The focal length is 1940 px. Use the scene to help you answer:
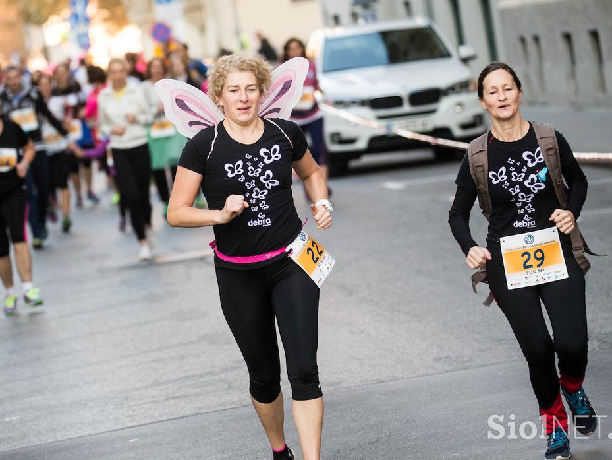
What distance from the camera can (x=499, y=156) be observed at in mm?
8056

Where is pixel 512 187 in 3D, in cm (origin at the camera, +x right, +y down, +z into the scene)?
(86, -17, 803)

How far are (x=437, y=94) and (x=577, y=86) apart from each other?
9556 mm

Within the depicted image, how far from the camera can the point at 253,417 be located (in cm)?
1026

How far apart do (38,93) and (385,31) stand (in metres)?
7.55

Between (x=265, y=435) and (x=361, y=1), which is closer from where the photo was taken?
(x=265, y=435)

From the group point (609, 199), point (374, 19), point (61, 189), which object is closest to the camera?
point (609, 199)

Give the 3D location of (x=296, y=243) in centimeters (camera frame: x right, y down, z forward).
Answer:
(-4, 6, 816)

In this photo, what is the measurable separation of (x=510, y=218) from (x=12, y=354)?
700 centimetres

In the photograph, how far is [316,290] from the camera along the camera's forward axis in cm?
824

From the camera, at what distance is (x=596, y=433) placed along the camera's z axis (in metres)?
8.54

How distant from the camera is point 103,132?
832 inches

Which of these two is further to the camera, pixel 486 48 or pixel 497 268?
pixel 486 48

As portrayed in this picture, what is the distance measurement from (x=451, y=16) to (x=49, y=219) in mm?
23568

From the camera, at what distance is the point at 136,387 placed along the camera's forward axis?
11.9 metres

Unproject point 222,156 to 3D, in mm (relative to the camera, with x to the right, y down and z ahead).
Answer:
(-348, -307, 8057)

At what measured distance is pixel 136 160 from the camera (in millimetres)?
20994

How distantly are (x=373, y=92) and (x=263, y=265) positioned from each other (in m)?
20.3

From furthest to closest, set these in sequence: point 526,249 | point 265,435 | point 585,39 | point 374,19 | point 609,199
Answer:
point 374,19
point 585,39
point 609,199
point 265,435
point 526,249

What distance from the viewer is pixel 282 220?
816 centimetres

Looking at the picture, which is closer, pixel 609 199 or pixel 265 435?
pixel 265 435

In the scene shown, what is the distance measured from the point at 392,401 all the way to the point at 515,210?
2335mm

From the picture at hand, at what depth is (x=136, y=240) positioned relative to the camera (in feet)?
78.0
